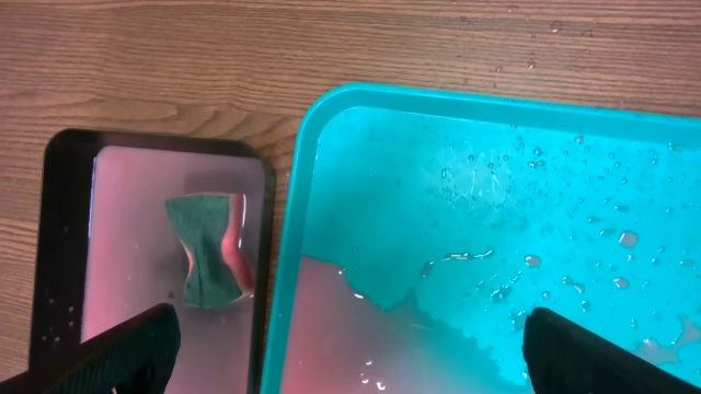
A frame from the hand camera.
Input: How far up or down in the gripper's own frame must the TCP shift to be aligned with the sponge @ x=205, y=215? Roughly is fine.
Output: down by 6cm
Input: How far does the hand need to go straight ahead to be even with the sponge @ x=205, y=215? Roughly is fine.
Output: 17cm
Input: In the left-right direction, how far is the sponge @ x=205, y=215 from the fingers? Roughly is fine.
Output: left by 11cm
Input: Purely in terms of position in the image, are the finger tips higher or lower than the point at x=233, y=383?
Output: higher
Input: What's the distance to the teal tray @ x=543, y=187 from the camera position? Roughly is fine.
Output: 27cm
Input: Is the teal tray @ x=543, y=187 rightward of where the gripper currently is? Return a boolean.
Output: true
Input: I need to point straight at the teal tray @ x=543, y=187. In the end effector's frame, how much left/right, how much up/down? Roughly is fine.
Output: right by 15cm, then down by 4cm
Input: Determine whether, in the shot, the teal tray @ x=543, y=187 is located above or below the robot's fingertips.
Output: above
